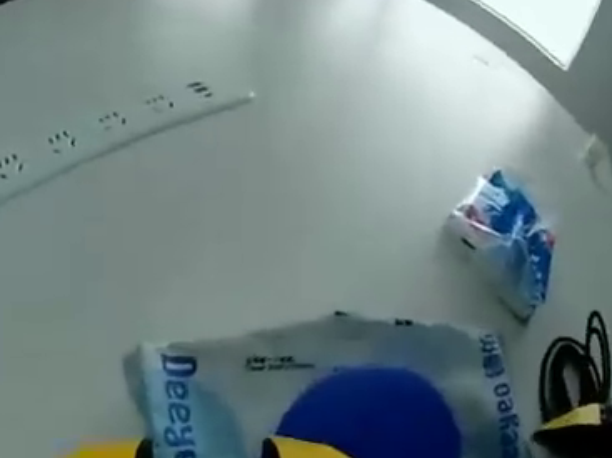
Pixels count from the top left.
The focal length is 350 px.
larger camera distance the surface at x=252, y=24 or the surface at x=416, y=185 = the surface at x=252, y=24
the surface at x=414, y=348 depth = 16.6 cm
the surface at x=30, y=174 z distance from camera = 18.4 cm
